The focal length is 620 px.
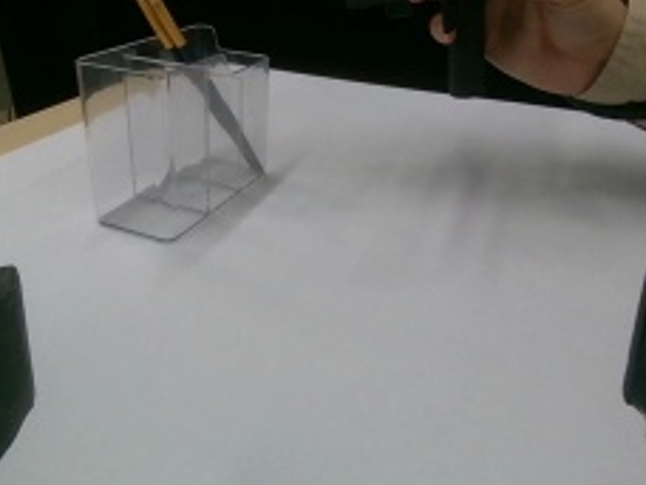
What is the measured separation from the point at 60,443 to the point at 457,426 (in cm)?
15.4

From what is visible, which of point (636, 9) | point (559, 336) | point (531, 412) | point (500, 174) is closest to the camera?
point (531, 412)

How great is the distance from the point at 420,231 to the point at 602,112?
0.149m

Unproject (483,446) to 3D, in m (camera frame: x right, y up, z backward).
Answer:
(0.061, -0.079, -0.242)

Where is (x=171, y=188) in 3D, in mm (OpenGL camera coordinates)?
(-88, 31, -350)

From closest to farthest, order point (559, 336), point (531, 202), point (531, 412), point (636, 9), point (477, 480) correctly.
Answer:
point (477, 480), point (531, 412), point (559, 336), point (636, 9), point (531, 202)

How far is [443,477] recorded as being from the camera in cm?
22.7

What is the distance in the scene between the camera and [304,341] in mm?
289

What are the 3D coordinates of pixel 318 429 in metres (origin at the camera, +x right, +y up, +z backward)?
(-0.002, -0.073, -0.242)

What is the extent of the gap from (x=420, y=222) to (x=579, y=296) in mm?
105

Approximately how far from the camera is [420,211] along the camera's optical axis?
416mm

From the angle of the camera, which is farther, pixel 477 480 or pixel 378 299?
pixel 378 299

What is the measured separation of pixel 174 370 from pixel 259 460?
6.2 cm

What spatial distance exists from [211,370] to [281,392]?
34mm

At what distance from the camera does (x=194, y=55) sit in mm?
408

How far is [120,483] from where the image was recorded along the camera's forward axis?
0.211 m

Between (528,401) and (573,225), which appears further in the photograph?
(573,225)

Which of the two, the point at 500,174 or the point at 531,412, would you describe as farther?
the point at 500,174

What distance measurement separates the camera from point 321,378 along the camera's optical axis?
0.268 m

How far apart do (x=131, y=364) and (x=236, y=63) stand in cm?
24.3

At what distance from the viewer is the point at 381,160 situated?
492 mm

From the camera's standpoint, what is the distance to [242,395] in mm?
254

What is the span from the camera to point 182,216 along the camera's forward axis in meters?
0.368
